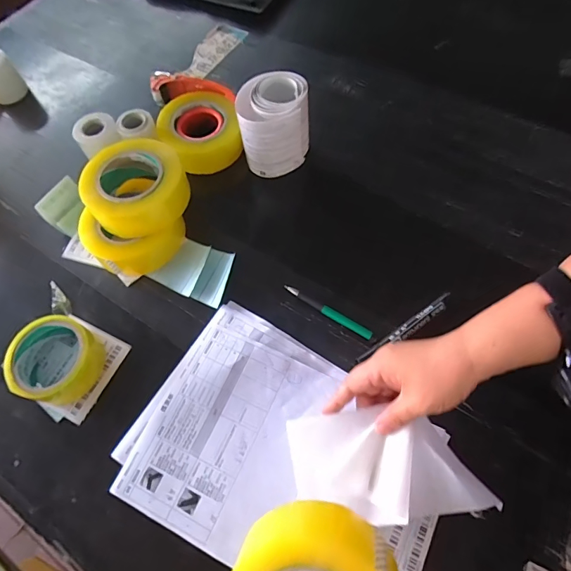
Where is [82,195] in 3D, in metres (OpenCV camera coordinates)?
(-0.254, -0.112, 0.503)

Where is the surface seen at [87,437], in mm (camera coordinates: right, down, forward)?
(-225, 173, 457)

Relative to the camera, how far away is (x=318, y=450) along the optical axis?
15.42 inches

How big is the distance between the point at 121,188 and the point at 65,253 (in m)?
0.12

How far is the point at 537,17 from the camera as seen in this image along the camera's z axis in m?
0.82

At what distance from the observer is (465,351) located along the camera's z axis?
336 mm

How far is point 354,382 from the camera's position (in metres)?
0.38

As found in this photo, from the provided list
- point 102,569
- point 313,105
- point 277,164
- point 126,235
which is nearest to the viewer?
point 102,569

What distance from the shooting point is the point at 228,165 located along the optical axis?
0.62 m

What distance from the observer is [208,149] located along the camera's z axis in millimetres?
602

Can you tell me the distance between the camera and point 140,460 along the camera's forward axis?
434mm

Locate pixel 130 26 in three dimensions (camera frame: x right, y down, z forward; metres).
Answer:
(-0.324, -0.542, 0.840)

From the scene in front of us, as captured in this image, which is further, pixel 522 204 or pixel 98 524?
pixel 522 204

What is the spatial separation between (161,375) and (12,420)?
6.83 inches

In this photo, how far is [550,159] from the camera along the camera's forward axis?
23.31 inches

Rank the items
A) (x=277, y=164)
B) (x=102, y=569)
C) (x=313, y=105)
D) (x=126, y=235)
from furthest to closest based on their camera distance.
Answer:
(x=313, y=105)
(x=277, y=164)
(x=126, y=235)
(x=102, y=569)

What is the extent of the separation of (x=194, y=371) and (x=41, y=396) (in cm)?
16.6

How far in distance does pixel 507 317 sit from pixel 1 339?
22.87 inches

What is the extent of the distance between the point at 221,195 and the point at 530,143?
0.47m

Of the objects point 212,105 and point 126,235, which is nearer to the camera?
point 126,235

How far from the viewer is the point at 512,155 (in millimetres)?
601

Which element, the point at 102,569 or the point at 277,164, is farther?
the point at 277,164

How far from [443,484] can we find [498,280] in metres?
0.28
